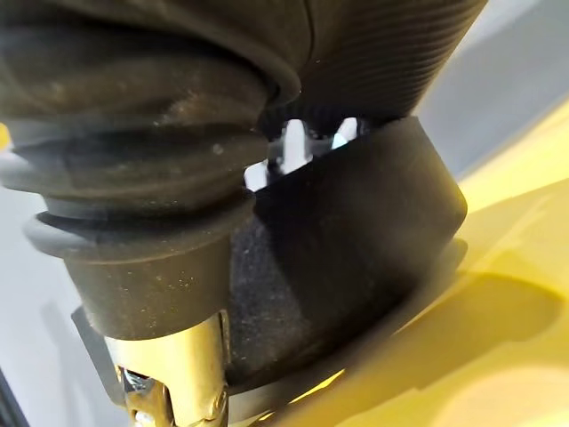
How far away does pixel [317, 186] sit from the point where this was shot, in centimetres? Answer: About 8.9 centimetres
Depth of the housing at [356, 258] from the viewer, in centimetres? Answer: About 9.3 centimetres
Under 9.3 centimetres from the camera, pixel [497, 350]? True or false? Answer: False
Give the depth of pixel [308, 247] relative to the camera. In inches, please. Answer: About 3.6 inches
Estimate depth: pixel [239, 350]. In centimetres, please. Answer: About 8.3 centimetres
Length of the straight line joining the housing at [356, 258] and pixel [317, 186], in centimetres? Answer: About 2.8 centimetres
